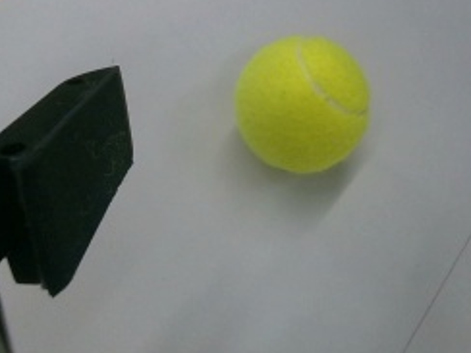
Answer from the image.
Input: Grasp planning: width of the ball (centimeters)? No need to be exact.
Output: The ball is approximately 6 cm in width.
